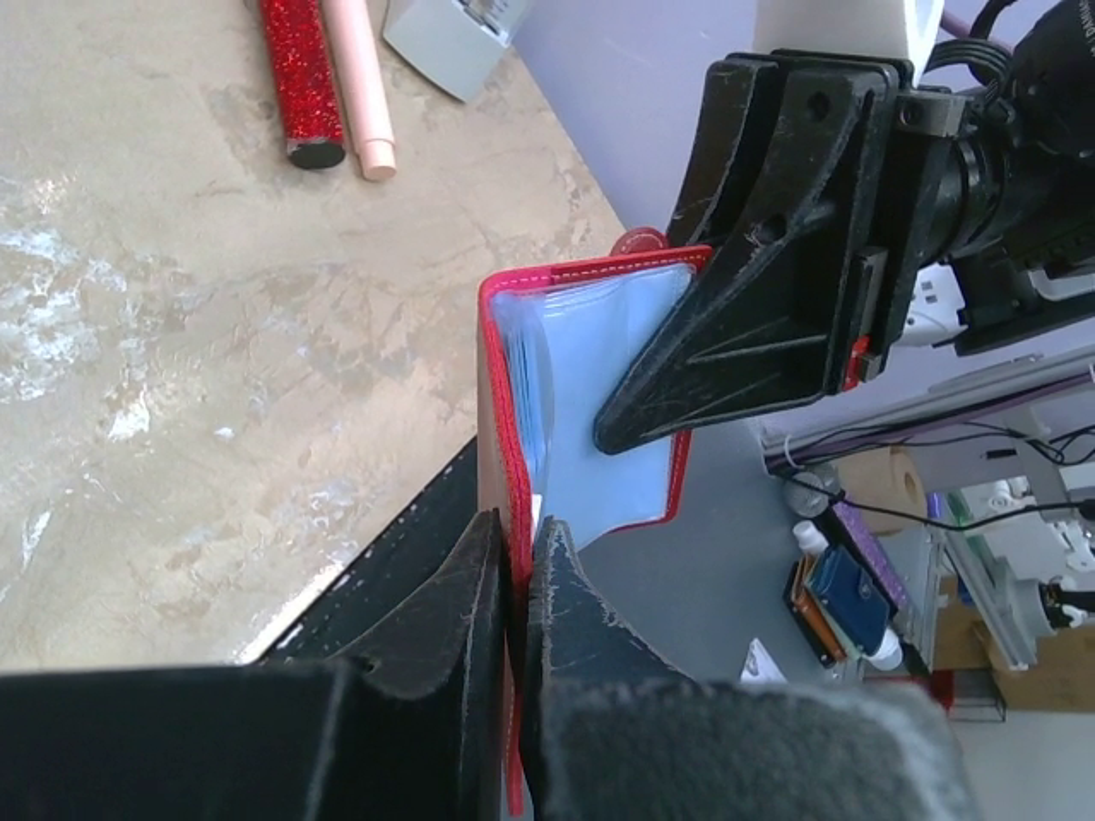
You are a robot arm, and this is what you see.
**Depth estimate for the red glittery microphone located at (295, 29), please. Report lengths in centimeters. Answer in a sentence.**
The z-distance from the camera to the red glittery microphone located at (295, 29) is 46.2 cm.

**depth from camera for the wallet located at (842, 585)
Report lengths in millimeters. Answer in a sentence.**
In this image, the depth of the wallet located at (842, 585) is roughly 747 mm.

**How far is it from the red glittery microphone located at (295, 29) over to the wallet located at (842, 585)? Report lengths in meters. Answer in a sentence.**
The wallet located at (842, 585) lies at a distance from the red glittery microphone located at (295, 29) of about 0.741 m.

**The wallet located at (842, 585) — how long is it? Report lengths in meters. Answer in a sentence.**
End to end, the wallet located at (842, 585) spans about 0.115 m.

